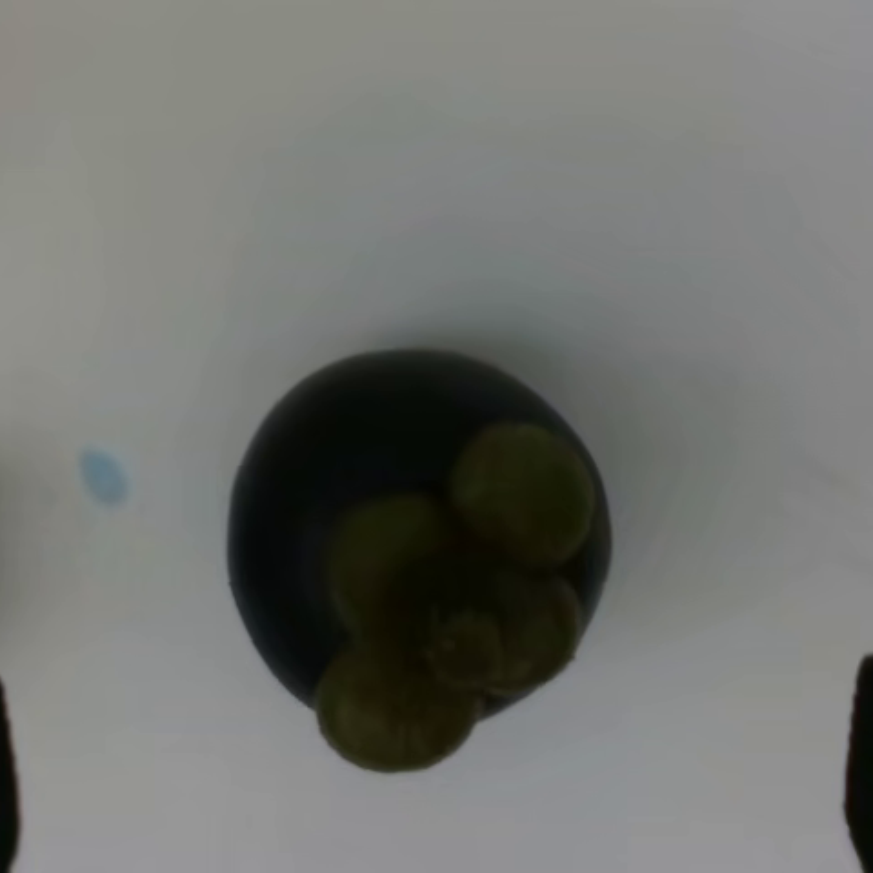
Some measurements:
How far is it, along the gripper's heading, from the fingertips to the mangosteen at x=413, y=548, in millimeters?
About 41 mm.
